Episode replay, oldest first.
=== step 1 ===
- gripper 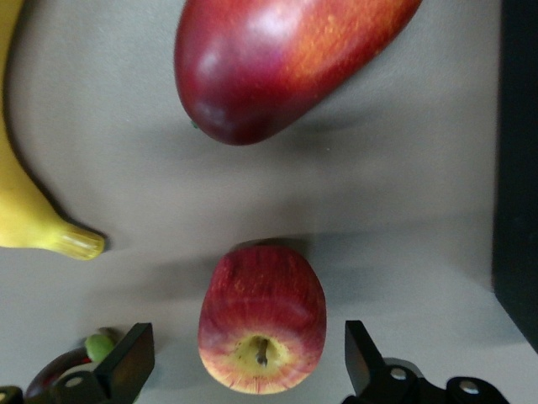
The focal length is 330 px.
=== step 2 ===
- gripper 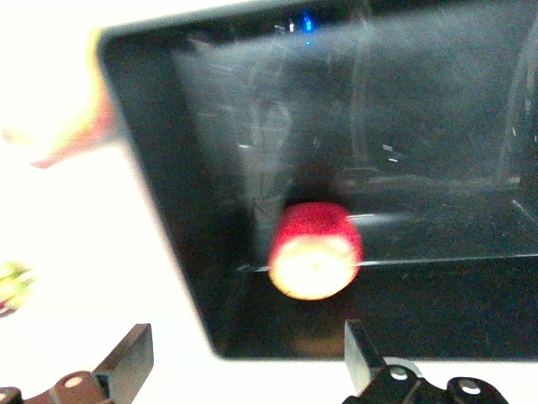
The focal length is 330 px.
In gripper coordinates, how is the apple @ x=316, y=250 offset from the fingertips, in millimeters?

Right by 43 mm; up by 23 mm; forward by 75 mm.

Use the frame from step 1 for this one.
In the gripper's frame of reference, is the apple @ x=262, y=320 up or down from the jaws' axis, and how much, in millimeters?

Up by 10 mm.

